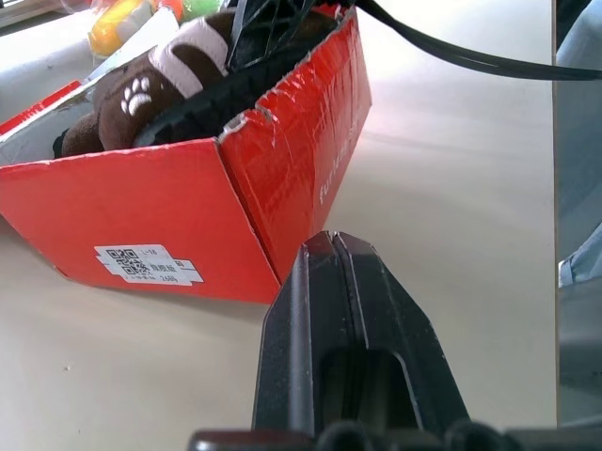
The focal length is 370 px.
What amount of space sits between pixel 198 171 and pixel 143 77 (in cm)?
7.2

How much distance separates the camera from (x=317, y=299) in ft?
0.214

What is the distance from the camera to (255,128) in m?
0.113

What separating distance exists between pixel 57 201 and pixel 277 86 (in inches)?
3.80

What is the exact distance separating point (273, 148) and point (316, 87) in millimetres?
50

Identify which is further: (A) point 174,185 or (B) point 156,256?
(B) point 156,256

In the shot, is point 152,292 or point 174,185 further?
point 152,292

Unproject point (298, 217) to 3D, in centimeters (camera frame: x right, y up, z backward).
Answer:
(-0.1, 0.4, -14.1)

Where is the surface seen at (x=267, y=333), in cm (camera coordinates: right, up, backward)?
(-0.6, -1.9, -6.6)

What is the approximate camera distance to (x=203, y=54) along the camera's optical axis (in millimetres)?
159

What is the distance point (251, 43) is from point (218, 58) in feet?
0.053

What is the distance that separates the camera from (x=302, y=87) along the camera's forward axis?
147 millimetres

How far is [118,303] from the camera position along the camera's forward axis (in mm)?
187

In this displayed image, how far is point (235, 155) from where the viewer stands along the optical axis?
10.5 centimetres

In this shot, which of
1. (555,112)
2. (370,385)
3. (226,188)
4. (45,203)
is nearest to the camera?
(370,385)

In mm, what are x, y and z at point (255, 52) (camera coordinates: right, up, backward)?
(-20, 78, -164)

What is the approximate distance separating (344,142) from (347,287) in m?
0.139

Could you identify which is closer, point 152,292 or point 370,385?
point 370,385

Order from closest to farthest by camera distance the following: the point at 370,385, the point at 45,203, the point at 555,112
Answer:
the point at 370,385 → the point at 45,203 → the point at 555,112

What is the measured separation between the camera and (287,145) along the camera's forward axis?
13.0cm

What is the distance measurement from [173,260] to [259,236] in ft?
0.160

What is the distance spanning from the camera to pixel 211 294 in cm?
16.1

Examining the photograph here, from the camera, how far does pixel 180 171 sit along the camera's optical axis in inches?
4.40
